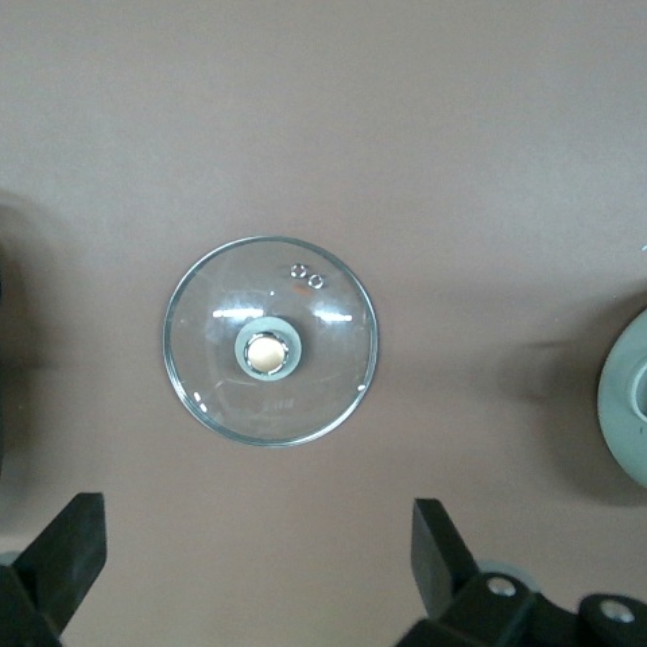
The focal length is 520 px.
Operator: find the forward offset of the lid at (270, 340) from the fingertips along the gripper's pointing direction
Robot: 14.8 inches
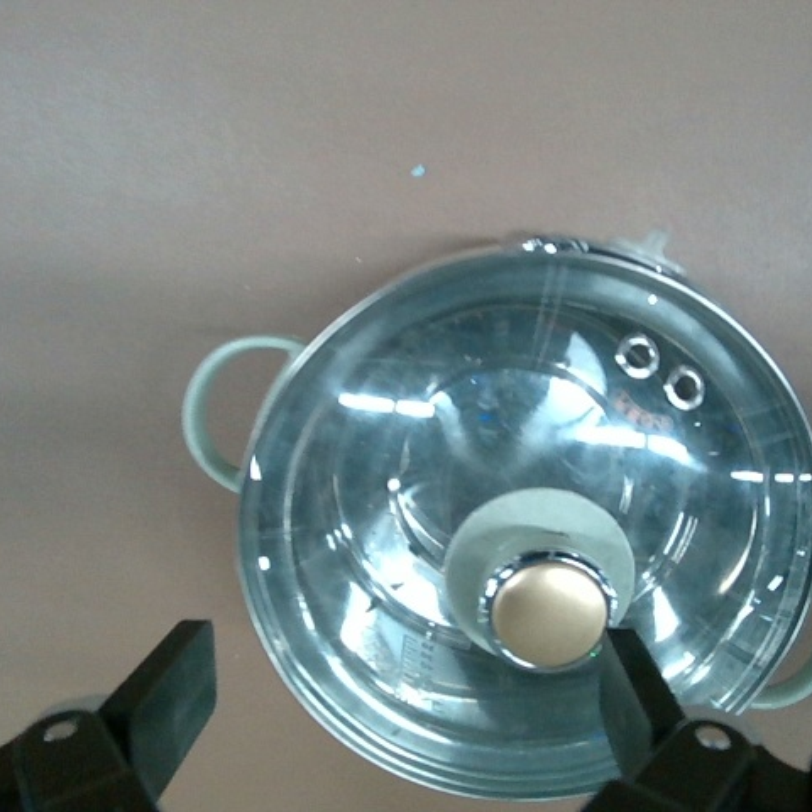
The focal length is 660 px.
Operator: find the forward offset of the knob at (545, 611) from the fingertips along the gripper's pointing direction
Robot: 1.8 inches
